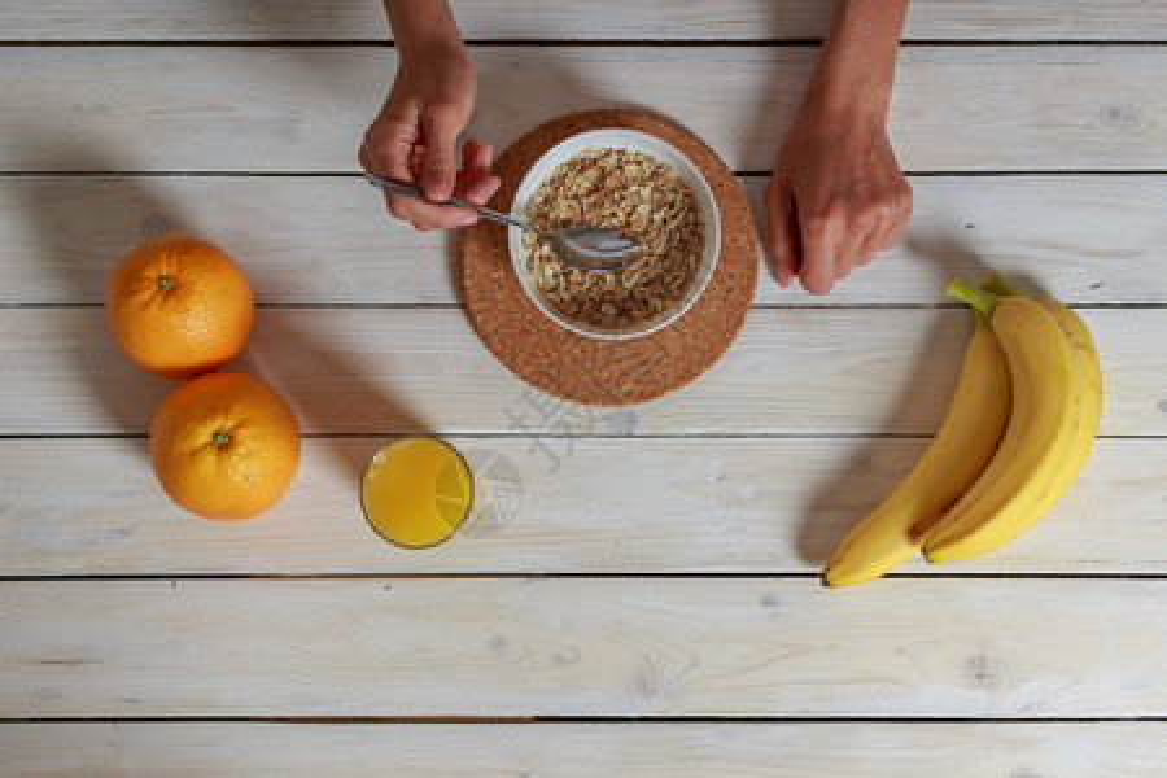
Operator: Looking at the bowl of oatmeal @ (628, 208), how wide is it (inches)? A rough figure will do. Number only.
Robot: 5
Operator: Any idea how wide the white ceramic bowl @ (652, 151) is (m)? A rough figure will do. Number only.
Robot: 0.12
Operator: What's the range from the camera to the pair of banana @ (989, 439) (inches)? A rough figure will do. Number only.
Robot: 29
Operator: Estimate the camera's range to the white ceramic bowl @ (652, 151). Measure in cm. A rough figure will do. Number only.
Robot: 73
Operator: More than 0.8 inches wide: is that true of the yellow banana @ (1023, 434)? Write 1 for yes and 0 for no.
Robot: 1
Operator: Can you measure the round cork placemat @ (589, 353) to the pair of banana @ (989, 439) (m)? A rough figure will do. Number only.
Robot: 0.24
